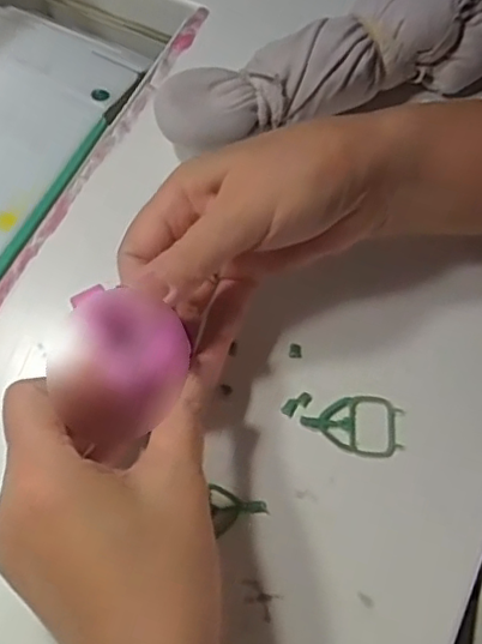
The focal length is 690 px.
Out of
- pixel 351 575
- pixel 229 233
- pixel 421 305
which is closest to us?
pixel 229 233

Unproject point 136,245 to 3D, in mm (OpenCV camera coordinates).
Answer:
(-47, -35, 300)

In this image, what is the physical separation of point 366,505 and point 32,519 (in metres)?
0.155

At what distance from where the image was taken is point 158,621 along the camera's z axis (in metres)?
0.225

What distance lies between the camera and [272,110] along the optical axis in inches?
14.18

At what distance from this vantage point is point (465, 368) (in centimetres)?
34.5

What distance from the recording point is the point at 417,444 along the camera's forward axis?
331 mm

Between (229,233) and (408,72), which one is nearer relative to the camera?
(229,233)

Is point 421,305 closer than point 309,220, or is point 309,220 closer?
point 309,220

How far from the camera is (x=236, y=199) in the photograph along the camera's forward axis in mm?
270

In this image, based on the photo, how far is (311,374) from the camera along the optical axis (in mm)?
342

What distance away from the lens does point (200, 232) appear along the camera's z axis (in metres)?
0.273

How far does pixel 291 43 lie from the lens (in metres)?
0.356

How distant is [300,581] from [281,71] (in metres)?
0.244

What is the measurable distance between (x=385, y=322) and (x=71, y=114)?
209 millimetres

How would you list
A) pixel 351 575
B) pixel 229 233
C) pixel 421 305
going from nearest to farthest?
pixel 229 233 → pixel 351 575 → pixel 421 305

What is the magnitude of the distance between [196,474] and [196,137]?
177 mm

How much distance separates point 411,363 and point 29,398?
0.606 ft

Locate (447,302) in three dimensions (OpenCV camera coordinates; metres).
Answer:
(0.103, -0.011, 0.360)

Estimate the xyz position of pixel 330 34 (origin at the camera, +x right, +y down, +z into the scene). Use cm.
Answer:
(4.7, -15.4, 36.3)

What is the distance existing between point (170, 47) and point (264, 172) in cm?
19.3

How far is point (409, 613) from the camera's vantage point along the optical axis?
1.009 ft
